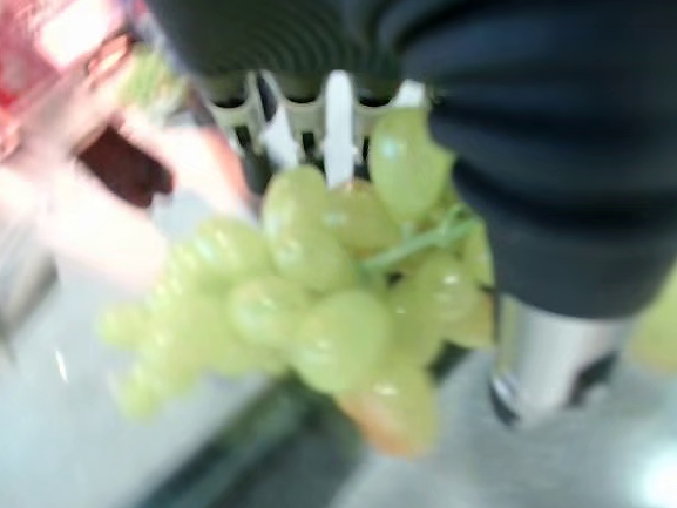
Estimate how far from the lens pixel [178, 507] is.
I'd say 135 mm.

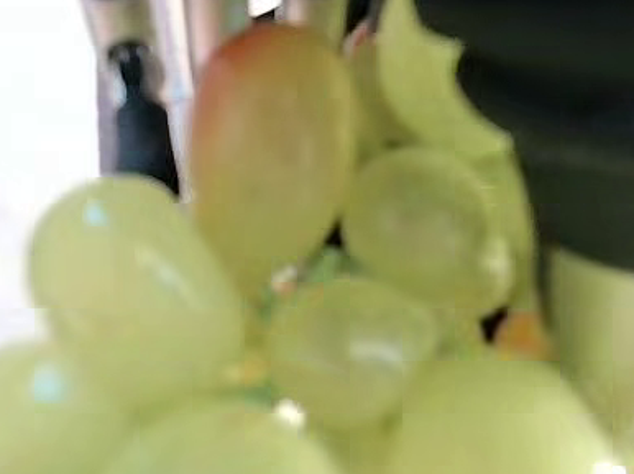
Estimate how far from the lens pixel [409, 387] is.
I'd say 78 mm.

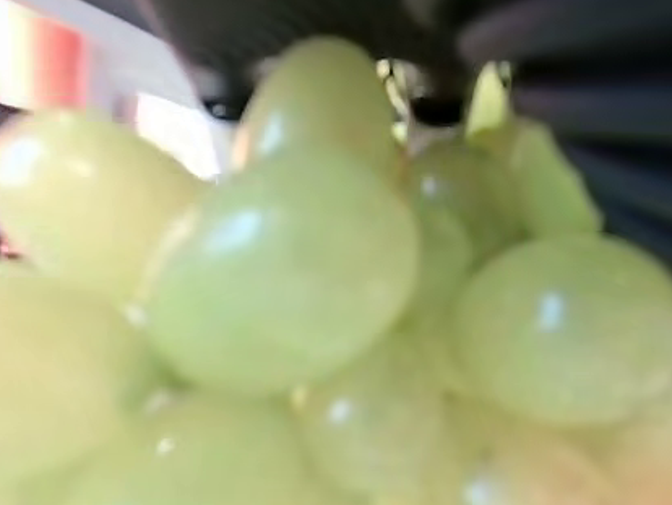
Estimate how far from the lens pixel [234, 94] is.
I'd say 86 mm.

